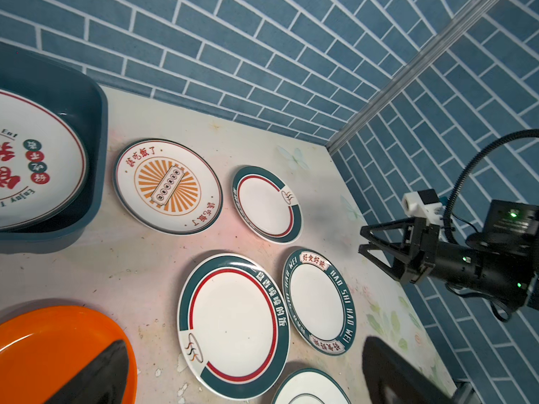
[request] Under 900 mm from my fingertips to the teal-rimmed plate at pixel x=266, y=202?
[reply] Yes
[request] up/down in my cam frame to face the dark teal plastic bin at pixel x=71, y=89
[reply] Up
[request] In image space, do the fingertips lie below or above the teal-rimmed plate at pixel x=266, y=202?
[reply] Below
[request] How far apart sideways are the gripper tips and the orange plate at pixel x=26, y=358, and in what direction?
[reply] Left 201 mm
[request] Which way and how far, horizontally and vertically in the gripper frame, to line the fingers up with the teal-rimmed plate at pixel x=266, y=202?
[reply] Right 55 mm, down 138 mm
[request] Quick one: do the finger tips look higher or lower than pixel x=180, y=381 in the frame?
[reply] Higher
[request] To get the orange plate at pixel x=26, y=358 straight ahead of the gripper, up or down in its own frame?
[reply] Down
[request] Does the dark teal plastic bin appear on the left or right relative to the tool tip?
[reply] Left
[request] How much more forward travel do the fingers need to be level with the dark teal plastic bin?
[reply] 319 mm
